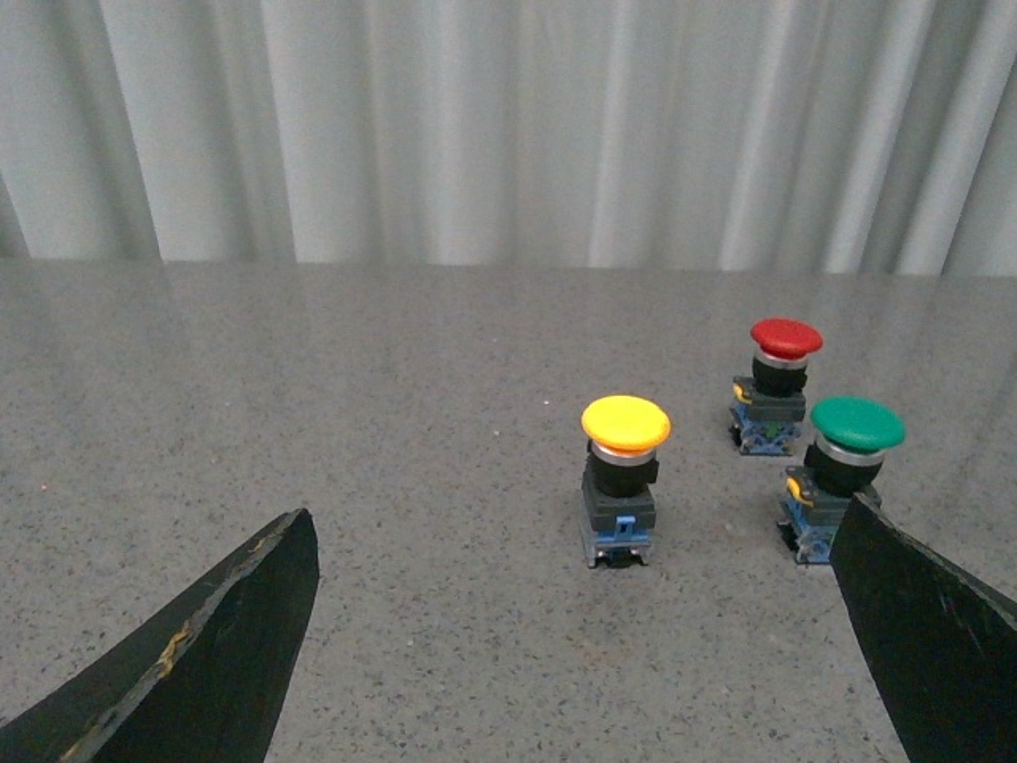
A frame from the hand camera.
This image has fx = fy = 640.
Is the yellow button at (620, 422) too wide to fit in a gripper that opens to 7 cm? Return a boolean.
=> False
Someone wants to drag the red-capped button at (788, 340) to the yellow button at (620, 422). Do they drag it right or left in the picture?
=> Left.
left or right: which way should the green-capped button at (860, 425) move to be centred horizontally in the shot?
=> Left.
